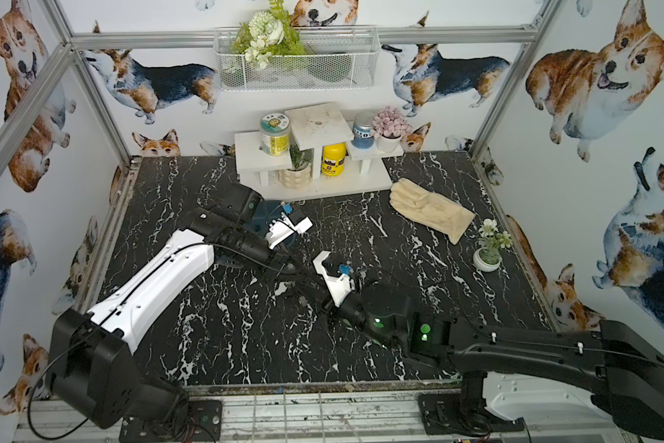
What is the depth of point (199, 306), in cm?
91.3
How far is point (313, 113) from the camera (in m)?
1.029
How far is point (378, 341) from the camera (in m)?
0.602
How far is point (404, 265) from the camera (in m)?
0.982
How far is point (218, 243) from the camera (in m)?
0.564
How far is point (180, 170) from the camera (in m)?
1.210
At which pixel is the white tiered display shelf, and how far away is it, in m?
(319, 159), 1.098 m
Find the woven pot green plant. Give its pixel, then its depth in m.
(298, 176), 1.081 m
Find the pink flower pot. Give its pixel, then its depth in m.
(389, 128), 0.946 m
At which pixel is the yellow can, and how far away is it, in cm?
(334, 155), 109.5 cm
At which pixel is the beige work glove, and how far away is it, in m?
(441, 214), 1.084 m
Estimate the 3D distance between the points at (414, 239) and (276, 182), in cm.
43.7
